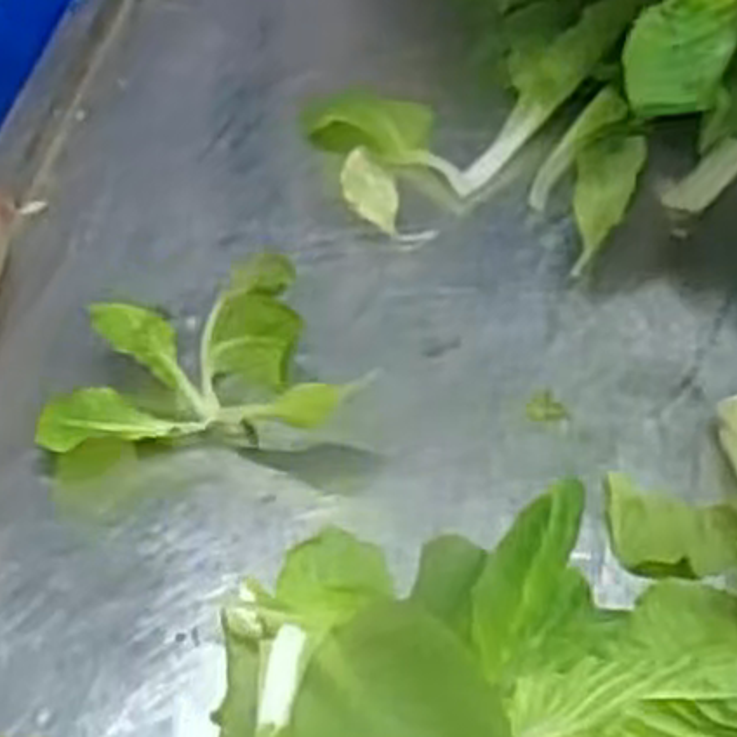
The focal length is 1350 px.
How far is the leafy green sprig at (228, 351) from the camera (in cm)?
55.4
